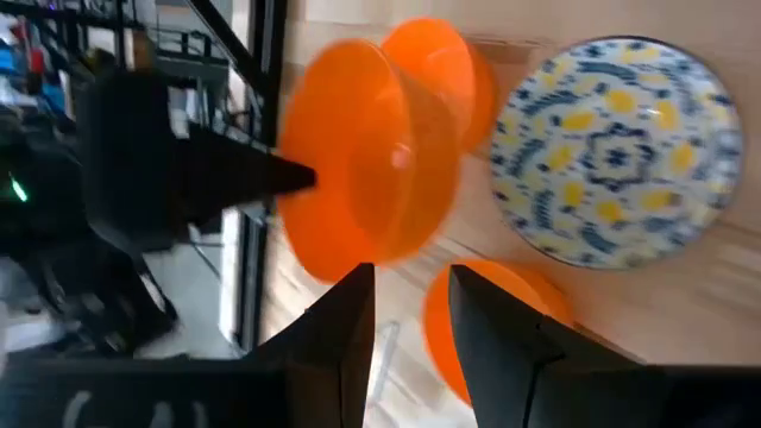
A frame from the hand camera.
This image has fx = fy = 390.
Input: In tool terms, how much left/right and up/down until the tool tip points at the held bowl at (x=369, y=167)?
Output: left by 1.9 cm, up by 0.5 cm
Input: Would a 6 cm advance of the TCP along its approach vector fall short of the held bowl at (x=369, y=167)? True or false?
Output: true
